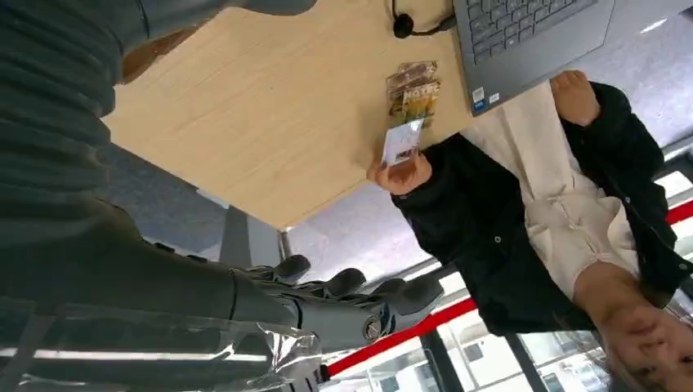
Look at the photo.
[INFO] camera distance the point at (491, 26) minus the point at (141, 89): 2.4 inches
[INFO] the point at (596, 42) range from camera: 20.2 inches
[INFO] the point at (328, 225) vs the point at (133, 198) nearer camera: the point at (133, 198)
[INFO] the point at (520, 192) vs the point at (448, 26) nearer camera: the point at (448, 26)
[INFO] the point at (448, 26) / the point at (141, 89) distance: 13.6 inches
[INFO] spatial distance the point at (491, 26) to the point at (596, 42): 8.3 inches
